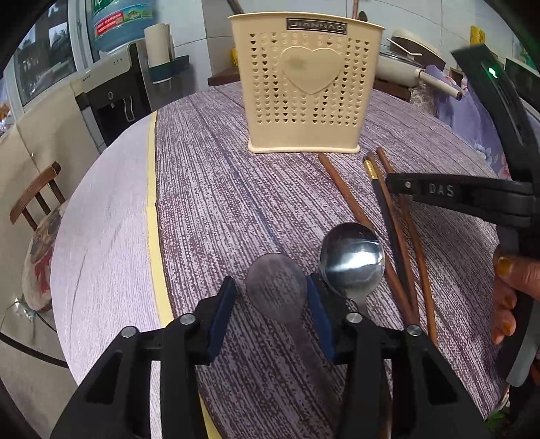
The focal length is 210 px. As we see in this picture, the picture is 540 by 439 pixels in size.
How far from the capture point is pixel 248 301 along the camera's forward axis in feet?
0.399

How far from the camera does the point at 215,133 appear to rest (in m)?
0.259

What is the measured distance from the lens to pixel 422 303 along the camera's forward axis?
10.9 cm

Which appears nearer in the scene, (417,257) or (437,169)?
(417,257)

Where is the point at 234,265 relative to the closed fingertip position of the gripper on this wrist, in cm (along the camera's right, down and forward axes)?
(-2.4, -0.8, 0.6)

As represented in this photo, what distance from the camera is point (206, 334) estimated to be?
0.222ft

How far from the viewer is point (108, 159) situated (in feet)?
0.841

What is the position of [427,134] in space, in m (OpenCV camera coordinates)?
(0.288, -0.171, 0.272)

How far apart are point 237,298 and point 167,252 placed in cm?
6.7

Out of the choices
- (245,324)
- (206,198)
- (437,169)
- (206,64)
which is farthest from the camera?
(206,64)

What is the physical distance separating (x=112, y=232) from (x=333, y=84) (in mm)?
258

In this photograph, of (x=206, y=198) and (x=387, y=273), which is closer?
(x=387, y=273)

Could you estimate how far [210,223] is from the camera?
0.162m

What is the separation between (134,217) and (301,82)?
203 mm

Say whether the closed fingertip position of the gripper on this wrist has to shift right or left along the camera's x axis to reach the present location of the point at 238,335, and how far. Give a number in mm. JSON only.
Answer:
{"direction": "left", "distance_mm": 19}

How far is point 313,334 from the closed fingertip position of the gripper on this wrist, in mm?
44

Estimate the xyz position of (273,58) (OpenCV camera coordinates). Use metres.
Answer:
(0.002, -0.146, 0.136)

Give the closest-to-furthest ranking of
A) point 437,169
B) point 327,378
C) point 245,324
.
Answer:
point 327,378
point 245,324
point 437,169

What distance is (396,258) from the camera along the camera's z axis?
0.130 metres

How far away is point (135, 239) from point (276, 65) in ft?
0.647

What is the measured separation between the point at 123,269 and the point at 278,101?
206 mm

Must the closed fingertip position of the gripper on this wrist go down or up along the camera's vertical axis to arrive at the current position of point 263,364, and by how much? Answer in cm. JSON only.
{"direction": "down", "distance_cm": 4.1}

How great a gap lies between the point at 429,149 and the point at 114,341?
1.288 feet

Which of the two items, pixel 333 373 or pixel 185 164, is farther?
pixel 185 164

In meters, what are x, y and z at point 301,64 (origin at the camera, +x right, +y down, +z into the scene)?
(0.027, -0.143, 0.140)

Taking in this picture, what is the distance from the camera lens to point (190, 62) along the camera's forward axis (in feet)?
2.007

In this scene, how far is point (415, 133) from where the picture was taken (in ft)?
0.878
